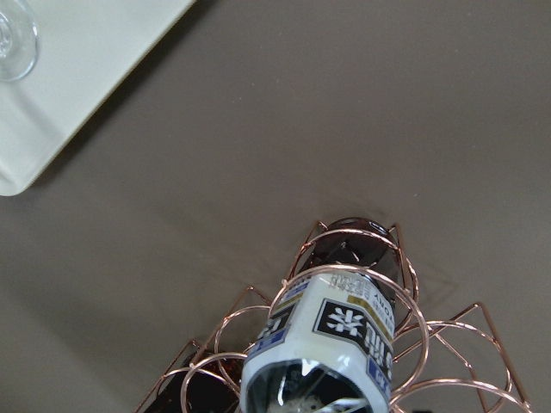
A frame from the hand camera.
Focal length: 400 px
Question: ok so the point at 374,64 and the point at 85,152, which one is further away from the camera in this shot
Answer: point at 85,152

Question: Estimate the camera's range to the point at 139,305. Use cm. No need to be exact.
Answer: 38

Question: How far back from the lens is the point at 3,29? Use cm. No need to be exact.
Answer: 31

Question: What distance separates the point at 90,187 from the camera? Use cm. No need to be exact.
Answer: 34

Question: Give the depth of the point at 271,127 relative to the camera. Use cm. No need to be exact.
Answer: 30

